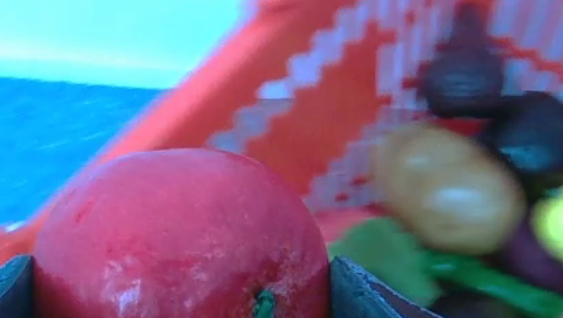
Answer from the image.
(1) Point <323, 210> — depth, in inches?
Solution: It's about 14 inches away.
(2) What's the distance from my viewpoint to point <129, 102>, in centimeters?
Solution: Estimated at 52 centimeters.
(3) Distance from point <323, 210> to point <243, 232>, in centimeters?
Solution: roughly 24 centimeters
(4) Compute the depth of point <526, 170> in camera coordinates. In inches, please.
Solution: The depth is 13 inches.
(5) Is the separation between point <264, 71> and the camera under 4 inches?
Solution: No.
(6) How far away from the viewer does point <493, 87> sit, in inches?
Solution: 14 inches.
